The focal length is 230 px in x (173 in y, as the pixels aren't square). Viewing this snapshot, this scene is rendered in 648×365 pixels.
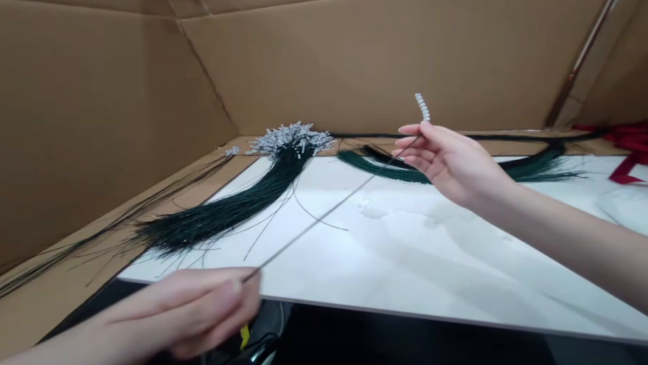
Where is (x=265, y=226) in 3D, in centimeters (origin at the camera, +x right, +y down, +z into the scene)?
(-9.5, 9.2, 41.0)

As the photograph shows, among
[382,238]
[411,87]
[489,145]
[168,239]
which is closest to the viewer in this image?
[382,238]

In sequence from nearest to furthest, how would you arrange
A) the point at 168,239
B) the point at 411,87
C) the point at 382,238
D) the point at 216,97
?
the point at 382,238 → the point at 168,239 → the point at 411,87 → the point at 216,97

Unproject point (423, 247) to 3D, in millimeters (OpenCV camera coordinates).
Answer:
(138, 117, 330)

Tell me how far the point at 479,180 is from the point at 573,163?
1.437 ft

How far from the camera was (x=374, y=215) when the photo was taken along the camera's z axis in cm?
39.6

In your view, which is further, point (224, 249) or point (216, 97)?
point (216, 97)

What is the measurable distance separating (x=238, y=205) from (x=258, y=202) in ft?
0.114

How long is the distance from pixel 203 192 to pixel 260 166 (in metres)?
0.145

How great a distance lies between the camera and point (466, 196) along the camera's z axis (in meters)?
0.195

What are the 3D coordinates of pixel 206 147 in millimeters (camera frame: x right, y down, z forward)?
(-350, -143, 716)

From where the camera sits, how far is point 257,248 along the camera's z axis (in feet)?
1.224

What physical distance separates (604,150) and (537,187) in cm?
24.6

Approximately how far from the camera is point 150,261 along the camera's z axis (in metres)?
0.389

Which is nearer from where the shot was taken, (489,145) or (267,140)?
(489,145)

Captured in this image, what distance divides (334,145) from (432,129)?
0.437 m

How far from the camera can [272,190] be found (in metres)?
0.474

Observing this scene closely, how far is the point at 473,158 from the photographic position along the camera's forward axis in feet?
0.621

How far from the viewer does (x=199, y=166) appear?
643 mm

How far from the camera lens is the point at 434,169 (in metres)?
0.242

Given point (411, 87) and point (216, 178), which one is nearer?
point (216, 178)

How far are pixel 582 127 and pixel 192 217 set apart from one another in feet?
3.011

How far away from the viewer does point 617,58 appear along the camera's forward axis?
0.397 metres
